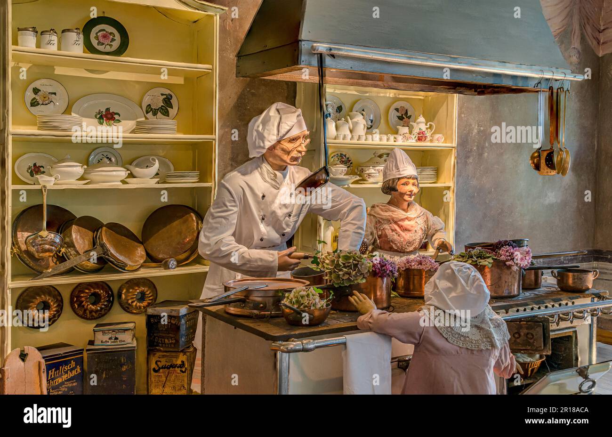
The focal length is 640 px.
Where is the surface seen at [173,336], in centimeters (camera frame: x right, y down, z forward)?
(-86, 77, 413)

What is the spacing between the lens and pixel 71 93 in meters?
4.18

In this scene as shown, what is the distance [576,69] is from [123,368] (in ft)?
16.7

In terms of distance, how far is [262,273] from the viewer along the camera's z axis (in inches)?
135

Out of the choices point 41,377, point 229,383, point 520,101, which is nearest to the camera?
point 41,377

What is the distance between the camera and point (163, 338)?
13.6 feet

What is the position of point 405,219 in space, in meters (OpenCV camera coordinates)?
(0.70, 0.00, 4.47)

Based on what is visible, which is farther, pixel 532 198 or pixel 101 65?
pixel 532 198

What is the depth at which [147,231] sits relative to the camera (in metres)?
4.40

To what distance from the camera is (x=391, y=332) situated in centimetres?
261

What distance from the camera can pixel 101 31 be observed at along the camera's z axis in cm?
420

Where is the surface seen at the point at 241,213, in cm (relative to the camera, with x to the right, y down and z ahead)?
(-37, -3, 367)

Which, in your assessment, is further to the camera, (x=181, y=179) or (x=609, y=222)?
(x=609, y=222)

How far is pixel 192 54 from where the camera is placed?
454 centimetres

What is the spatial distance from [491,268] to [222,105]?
2.42 metres

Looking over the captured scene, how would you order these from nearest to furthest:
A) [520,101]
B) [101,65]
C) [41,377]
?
[41,377], [101,65], [520,101]

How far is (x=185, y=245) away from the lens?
4.38 m

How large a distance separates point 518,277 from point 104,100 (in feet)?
9.40

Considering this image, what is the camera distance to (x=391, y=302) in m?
3.06

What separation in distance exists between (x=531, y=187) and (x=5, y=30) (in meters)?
4.81

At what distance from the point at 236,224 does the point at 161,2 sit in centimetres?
156

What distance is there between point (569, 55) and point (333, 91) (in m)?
2.67
